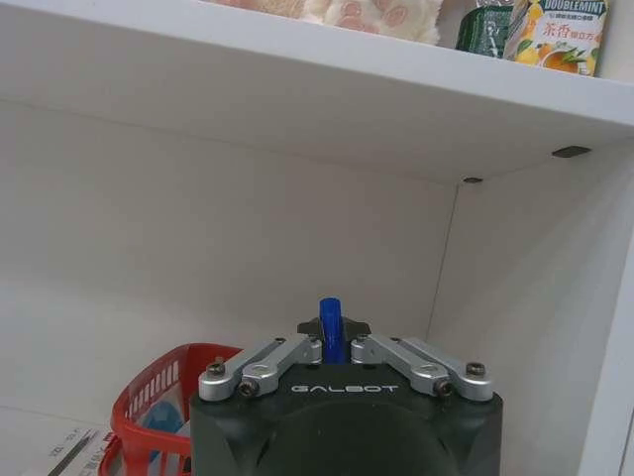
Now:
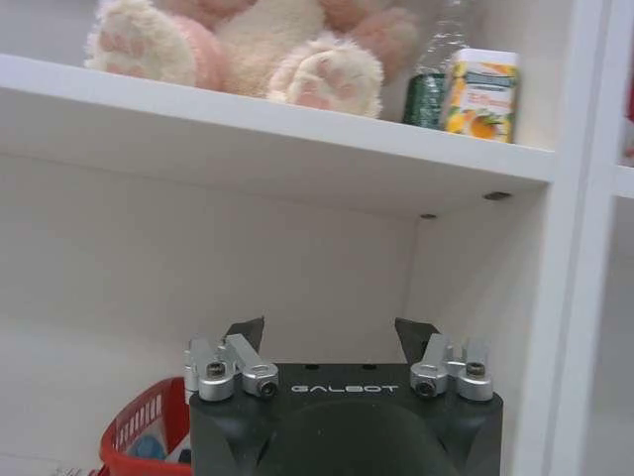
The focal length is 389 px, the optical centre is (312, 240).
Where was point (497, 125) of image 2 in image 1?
[579, 63]
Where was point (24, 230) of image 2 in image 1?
[37, 185]
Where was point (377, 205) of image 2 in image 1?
[417, 166]
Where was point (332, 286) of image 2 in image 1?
[360, 254]
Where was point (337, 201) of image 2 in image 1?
[371, 161]
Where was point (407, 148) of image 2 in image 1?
[474, 83]
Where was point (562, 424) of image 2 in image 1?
out of view
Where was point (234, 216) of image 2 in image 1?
[257, 176]
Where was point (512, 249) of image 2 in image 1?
[588, 214]
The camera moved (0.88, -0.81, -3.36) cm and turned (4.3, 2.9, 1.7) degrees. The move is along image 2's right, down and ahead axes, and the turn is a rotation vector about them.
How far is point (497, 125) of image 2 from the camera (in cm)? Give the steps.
In image 1: (579, 63)
Lens distortion: small
Without the rotation = (579, 63) rotated by (-4.3, -2.9, -1.7) degrees = (539, 95)
Shift in x = 539 - 497 = 42 px
Pixels from centre = 539 - 312 = 227 px
Depth = (focal length * move right - pixels from centre * move ahead) / shift = (389 * 0.88 - 227 * (-3.36)) / 42 = (342.32 - (-762.72)) / 42 = 1105.04 / 42 = 26.3 cm
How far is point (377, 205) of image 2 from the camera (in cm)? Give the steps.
In image 1: (417, 166)
Lens distortion: small
Without the rotation = (417, 166) rotated by (-4.3, -2.9, -1.7) degrees = (393, 194)
Shift in x = 393 - 377 = 16 px
Pixels from centre = 393 - 312 = 81 px
Depth = (focal length * move right - pixels from centre * move ahead) / shift = (389 * 0.88 - 81 * (-3.36)) / 16 = (342.32 - (-272.16)) / 16 = 614.48 / 16 = 38.4 cm
